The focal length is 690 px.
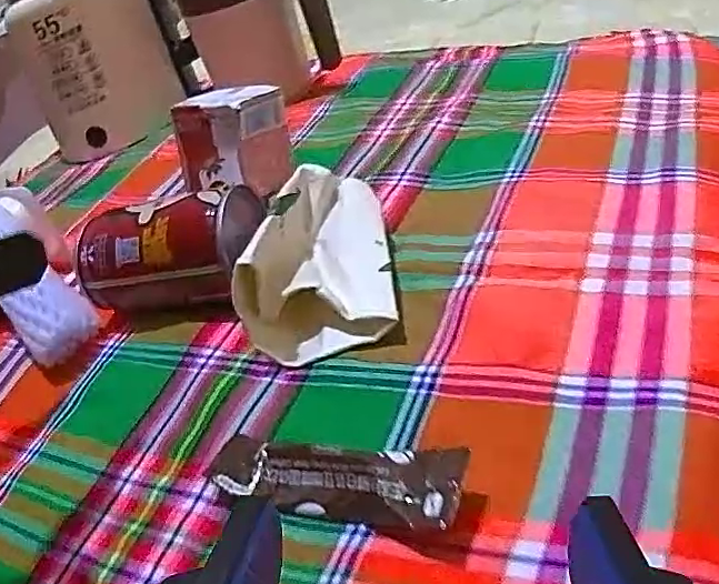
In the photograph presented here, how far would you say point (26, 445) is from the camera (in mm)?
273

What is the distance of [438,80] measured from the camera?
18.27 inches

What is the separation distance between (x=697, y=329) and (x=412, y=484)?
11.6 cm

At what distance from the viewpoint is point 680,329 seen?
22.0cm

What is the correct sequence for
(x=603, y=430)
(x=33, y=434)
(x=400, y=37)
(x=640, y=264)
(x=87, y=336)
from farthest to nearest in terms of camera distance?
(x=400, y=37)
(x=87, y=336)
(x=33, y=434)
(x=640, y=264)
(x=603, y=430)

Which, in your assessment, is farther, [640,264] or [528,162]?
[528,162]

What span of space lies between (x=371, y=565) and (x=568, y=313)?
0.117 meters

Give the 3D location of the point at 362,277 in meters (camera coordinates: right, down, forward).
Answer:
(0.001, -0.006, 0.271)

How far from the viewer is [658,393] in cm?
20.2

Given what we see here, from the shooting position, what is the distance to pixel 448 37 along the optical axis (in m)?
0.799

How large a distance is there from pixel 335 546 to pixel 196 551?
4.8 cm

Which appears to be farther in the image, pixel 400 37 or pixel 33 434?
pixel 400 37

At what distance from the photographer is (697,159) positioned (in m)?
0.303

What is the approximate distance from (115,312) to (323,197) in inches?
4.95

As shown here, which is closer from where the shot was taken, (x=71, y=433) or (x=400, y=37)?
(x=71, y=433)

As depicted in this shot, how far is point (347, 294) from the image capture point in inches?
10.42

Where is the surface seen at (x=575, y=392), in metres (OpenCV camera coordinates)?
(0.070, 0.032, 0.214)

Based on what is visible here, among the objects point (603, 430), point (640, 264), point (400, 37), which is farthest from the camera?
point (400, 37)

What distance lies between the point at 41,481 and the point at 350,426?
133 mm

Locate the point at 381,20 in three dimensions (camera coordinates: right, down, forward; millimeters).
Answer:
(27, -393, 937)

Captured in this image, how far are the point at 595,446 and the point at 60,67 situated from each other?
1.687ft

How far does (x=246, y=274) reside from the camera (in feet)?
0.814

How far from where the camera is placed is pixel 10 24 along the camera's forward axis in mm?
502
